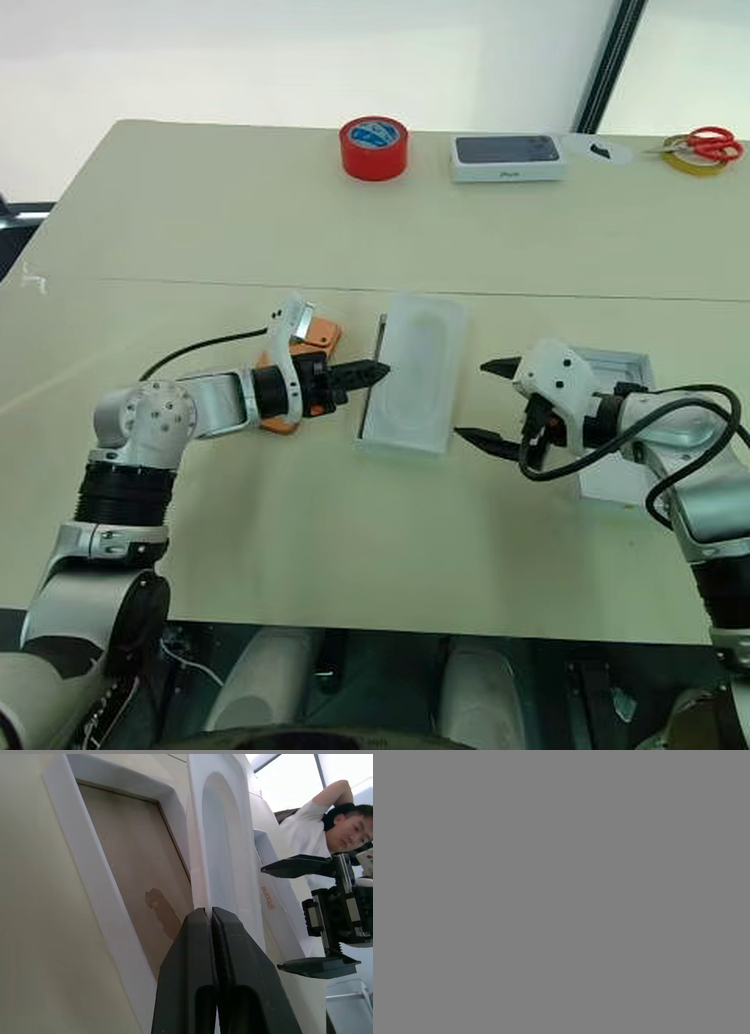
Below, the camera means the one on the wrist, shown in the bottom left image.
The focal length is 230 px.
What depth does the camera see the shallow white cardboard box at pixel 111,894 at? 11.7 cm
distance from camera to the point at 57,839? 11.6 cm
Is the point at 73,779 nearer the camera than the point at 172,929 is? Answer yes or no. yes
Checking: how far is the point at 235,784 from my camera right now? 16.1 cm
Depth ordering question: the point at 193,941 in front of the point at 180,886 relative to the camera? Answer yes or no. yes
How far is the point at 253,899 from me, looking through this camera? 17.3 cm
